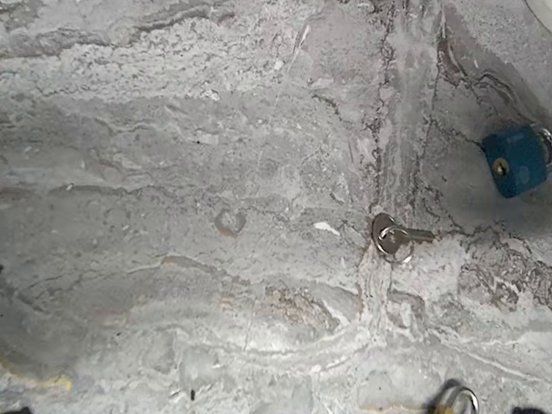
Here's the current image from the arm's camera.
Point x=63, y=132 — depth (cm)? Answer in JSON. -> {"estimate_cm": 18.7}
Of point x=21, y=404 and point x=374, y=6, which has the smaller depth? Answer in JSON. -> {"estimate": "point x=21, y=404"}
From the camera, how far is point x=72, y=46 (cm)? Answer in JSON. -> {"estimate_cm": 19.3}
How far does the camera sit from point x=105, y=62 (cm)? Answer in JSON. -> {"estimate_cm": 19.8}
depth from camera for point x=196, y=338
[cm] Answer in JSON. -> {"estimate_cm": 20.3}
